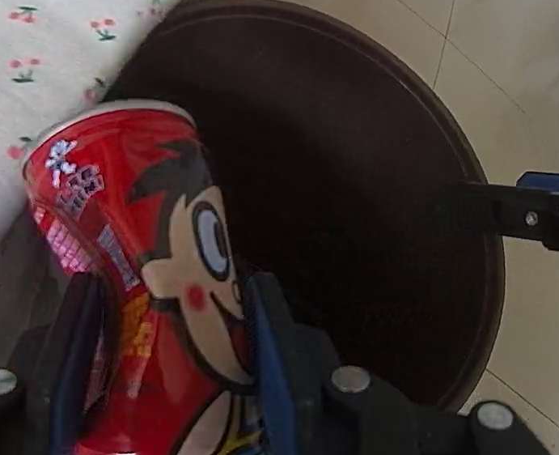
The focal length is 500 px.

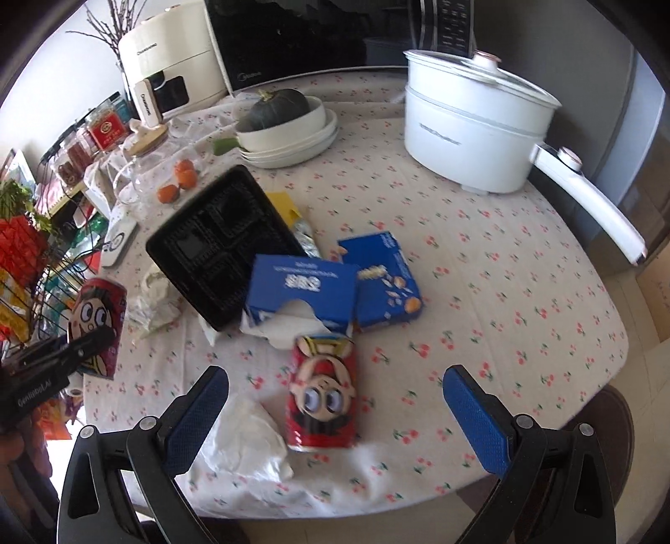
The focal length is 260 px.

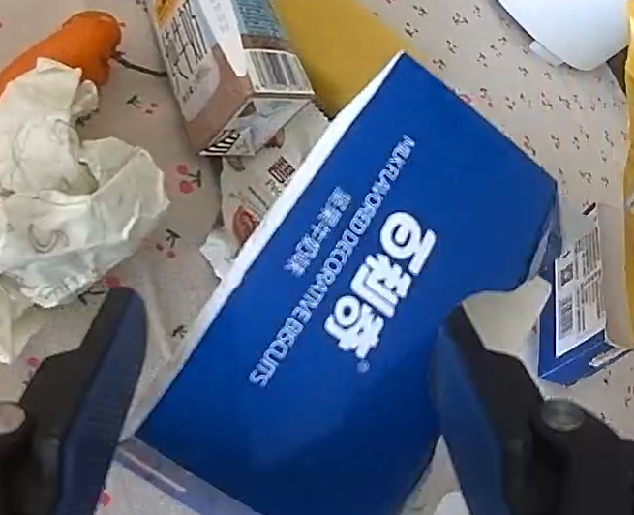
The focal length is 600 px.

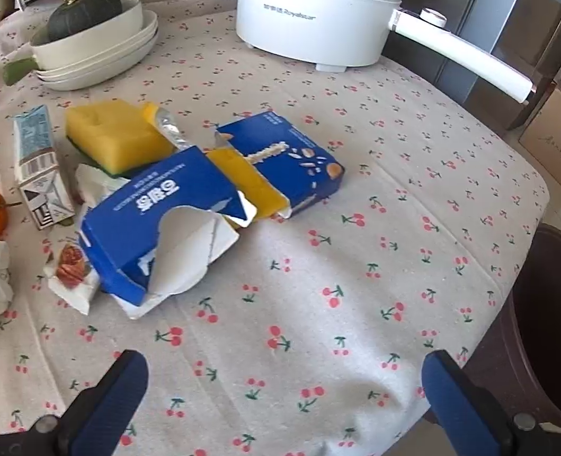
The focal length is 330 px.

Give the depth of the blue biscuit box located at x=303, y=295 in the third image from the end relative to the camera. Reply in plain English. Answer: Around 20 cm.
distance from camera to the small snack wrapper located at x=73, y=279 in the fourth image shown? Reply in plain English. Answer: Around 18 cm.
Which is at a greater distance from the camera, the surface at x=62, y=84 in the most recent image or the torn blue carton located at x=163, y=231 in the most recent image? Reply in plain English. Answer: The surface at x=62, y=84 in the most recent image sits farther back.
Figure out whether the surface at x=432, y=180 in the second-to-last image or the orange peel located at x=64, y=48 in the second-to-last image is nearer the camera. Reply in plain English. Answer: Closer: the surface at x=432, y=180 in the second-to-last image
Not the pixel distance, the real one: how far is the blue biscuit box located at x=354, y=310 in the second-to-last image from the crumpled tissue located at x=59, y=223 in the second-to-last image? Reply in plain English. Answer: Close to 11 cm.
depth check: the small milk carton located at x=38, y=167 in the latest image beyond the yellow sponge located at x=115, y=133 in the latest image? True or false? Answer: false
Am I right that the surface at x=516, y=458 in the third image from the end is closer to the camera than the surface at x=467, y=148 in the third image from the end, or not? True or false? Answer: true
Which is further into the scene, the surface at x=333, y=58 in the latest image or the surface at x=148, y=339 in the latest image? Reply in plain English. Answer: Probably the surface at x=333, y=58 in the latest image.
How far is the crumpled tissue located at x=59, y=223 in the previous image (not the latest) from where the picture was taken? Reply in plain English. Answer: About 17 cm from the camera.
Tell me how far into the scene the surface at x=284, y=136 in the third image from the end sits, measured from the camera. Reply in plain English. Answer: Roughly 32 cm.
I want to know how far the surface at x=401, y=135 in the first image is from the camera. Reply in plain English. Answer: Roughly 34 cm from the viewpoint.
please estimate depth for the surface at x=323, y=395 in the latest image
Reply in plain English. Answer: That's 17 cm.
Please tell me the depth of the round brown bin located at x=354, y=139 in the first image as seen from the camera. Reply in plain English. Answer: 36 cm.
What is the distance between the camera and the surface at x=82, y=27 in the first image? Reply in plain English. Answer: I'd say 18 cm.
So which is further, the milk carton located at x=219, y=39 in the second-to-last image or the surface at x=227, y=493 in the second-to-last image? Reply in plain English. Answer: That's the milk carton located at x=219, y=39 in the second-to-last image.
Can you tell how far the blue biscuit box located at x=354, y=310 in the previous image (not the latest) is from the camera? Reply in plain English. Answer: I'd estimate 10 cm.
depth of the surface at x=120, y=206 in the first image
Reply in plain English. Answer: It's about 11 cm away.
